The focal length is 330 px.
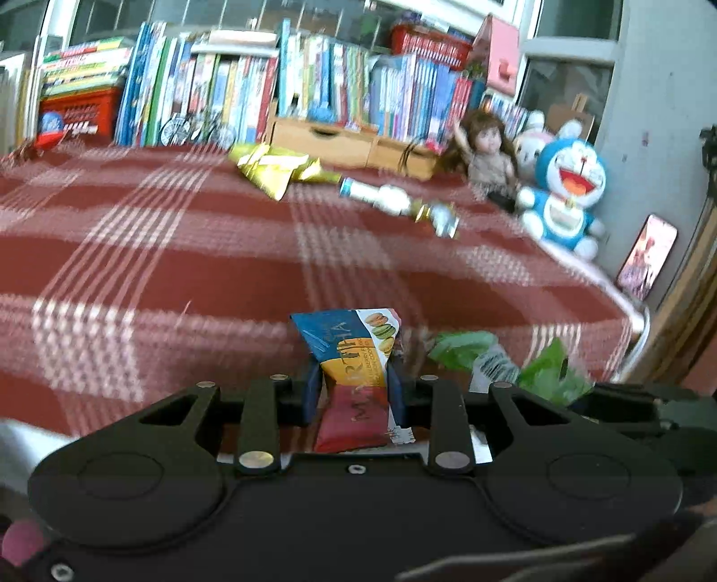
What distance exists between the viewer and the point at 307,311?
0.228m

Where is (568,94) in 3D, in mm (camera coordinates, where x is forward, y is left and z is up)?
(703, -604, 537)

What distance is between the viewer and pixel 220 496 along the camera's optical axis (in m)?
0.047

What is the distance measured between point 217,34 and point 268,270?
68.9cm

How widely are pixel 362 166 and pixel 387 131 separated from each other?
0.421ft

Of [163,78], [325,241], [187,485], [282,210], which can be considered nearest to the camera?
[187,485]

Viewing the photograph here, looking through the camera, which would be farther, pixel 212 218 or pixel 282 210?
pixel 282 210

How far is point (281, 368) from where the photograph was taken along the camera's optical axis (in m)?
0.218

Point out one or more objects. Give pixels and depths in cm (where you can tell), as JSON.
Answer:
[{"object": "yellow foil packet", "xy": [278, 170], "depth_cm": 42.6}, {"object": "doll", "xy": [489, 152], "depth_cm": 71.8}, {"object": "wooden drawer box", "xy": [341, 143], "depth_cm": 74.1}, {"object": "small white bottle", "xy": [386, 197], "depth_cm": 46.9}, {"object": "crumpled gold-silver wrapper", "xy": [439, 215], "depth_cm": 47.3}, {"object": "phone", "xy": [648, 255]}]

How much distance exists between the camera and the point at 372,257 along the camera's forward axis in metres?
0.328

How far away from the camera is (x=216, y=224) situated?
1.019 ft

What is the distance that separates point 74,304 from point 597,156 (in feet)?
2.771

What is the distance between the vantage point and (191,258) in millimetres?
248

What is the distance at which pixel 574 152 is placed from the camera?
0.545 m

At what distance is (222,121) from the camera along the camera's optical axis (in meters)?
0.668

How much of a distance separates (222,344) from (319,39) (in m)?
0.772

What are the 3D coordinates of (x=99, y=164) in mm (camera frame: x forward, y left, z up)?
(405, 425, 195)

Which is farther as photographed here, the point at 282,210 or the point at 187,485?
the point at 282,210
